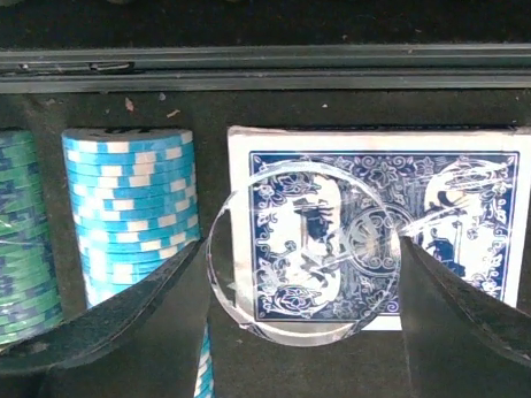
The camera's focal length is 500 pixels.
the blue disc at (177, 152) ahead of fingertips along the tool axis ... 2.0cm
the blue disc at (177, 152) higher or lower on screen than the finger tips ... Higher
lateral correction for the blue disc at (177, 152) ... Left: 3.7cm
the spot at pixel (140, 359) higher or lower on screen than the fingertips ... Lower
